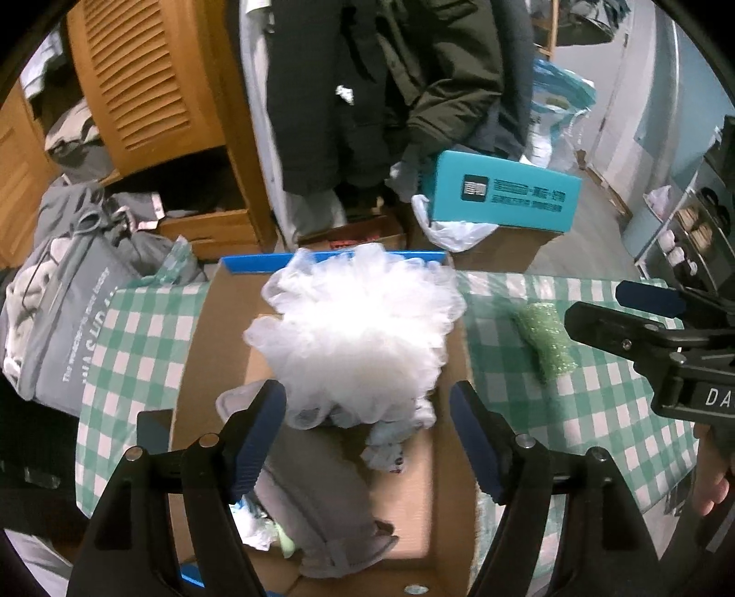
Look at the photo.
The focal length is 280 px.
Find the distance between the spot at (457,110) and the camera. That's 356 mm.
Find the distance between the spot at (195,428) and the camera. That's 194 mm.
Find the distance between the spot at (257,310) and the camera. That's 335 mm.
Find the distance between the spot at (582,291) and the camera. That's 345 mm.
